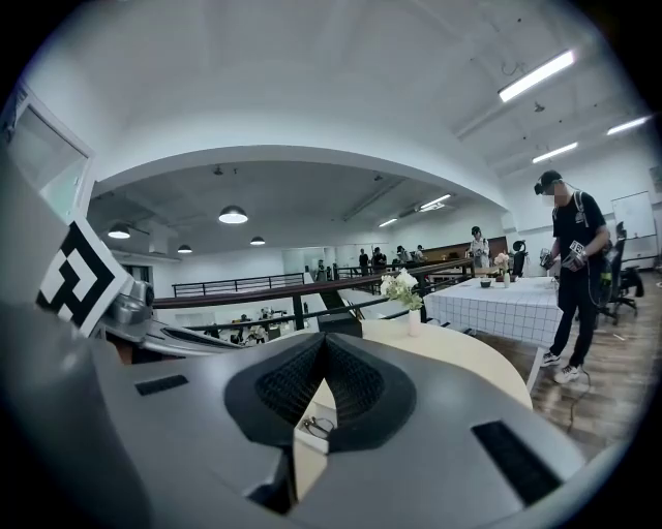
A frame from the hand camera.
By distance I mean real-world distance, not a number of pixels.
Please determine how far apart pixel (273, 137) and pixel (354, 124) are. I get 0.9 m.
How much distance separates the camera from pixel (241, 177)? It's 3.0 m away.
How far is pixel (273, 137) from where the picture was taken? Estimated at 1.0 m.
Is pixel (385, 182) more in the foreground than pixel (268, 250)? yes
